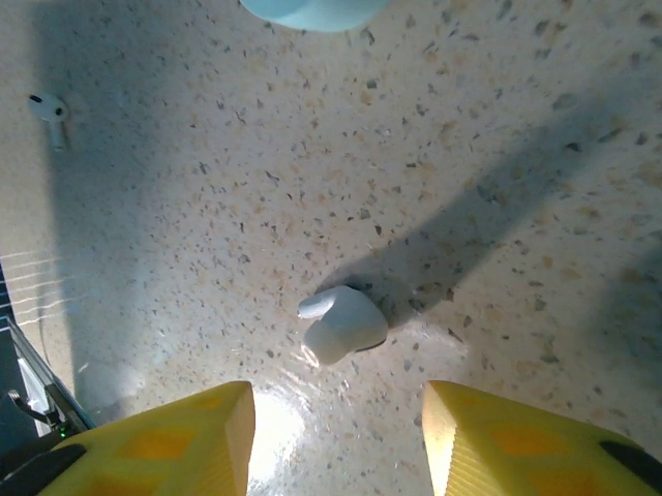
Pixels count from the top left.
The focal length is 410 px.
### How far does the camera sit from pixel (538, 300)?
approximately 3.2in

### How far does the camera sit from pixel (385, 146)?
approximately 3.8in

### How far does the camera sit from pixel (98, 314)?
approximately 11.4in

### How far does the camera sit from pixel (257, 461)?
approximately 7.0in

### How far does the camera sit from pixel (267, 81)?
approximately 4.7in

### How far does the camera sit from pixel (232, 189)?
approximately 5.7in

